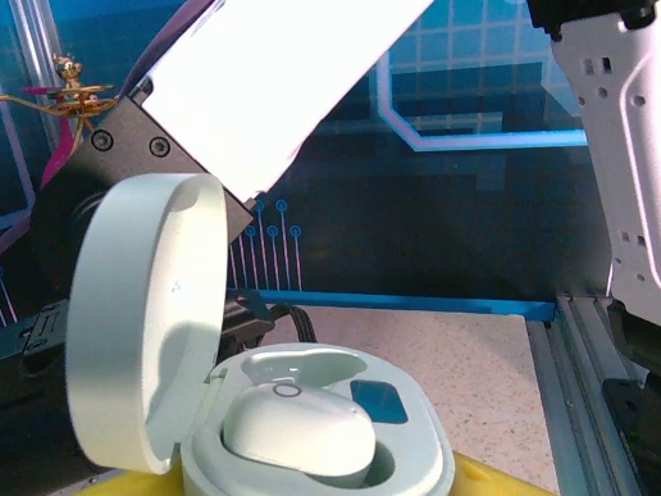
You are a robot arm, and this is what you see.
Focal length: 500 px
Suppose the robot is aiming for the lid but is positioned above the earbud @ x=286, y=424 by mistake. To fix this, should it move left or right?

left

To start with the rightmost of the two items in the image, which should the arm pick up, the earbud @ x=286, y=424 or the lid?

the earbud

